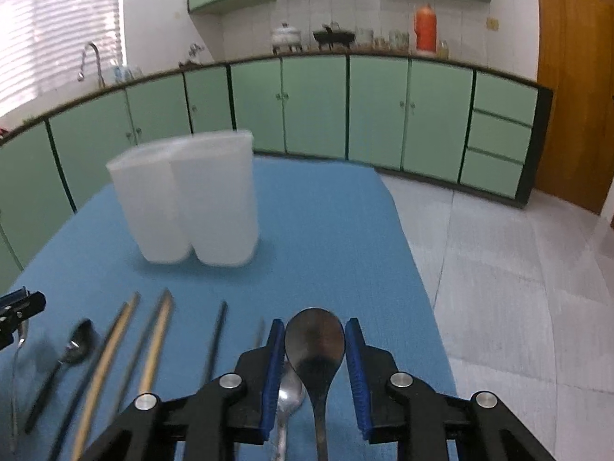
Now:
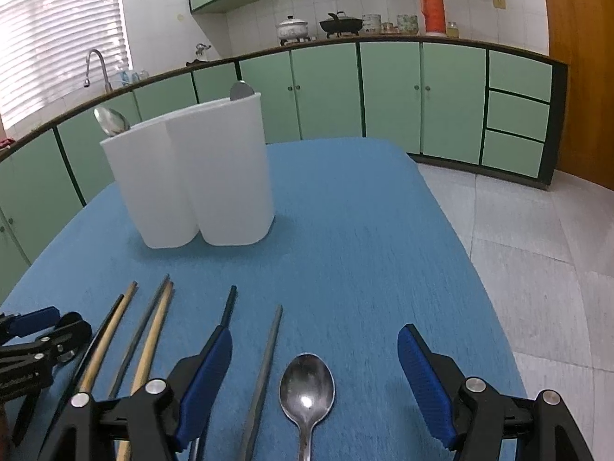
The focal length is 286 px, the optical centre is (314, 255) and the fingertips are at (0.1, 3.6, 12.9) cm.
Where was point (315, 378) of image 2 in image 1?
[288, 376]
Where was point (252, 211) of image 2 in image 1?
[240, 237]
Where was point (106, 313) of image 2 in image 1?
[112, 318]
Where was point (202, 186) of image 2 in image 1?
[198, 215]
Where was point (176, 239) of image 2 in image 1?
[173, 255]
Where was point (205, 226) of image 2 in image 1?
[199, 246]
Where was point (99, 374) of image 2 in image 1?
[110, 373]
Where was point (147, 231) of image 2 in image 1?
[145, 246]
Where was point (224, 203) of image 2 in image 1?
[217, 230]
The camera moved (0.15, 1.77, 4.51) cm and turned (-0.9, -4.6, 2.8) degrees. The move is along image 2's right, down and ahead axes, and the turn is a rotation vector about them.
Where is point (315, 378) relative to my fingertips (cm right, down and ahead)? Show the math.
In image 1: (288, 376)
Lens distortion: small
Corrected for the turn = (288, 376) rotated by (0.9, 4.6, -2.8) degrees = (317, 371)
Disparity in y = 371 − 378 = -7 px, too small to triangulate
Depth by eye ≈ 13.4 cm
Right of the camera ≈ 0.0 cm
Down from the camera ≈ 6.2 cm
Offset = (right, down, depth) − fingertips = (0.0, 6.2, 13.4) − (0.1, 3.6, 12.9) = (-0.1, 2.6, 0.5) cm
If I closed now, would that point be between the fingertips? no
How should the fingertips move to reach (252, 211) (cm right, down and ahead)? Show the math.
In image 1: (240, 237)
Lens distortion: small
Corrected for the turn = (240, 237) rotated by (0.9, 4.6, -2.8) degrees = (263, 236)
Disparity in y = 236 − 211 = 25 px
Pixels from centre = 236 − 255 = -19 px
Depth = (focal length × move down − pixels from centre × move ahead) / disparity = (286 × 1.77 − (-19) × 4.51) / 25 = (506.22 − (-85.69)) / 25 = 591.91 / 25 = 23.7 cm
Right of the camera = (x − centre x) × depth / focal length = (252 − 314) × 23.7 / 286 = -5.1 cm
Down from the camera = (y − centre y) × depth / focal length = (211 − 255) × 23.7 / 286 = -3.6 cm
Offset = (right, down, depth) − fingertips = (-5.1, -3.6, 23.7) − (0.1, 3.6, 12.9) = (-5.2, -7.2, 10.8) cm
If I closed now, would that point be between the fingertips? no
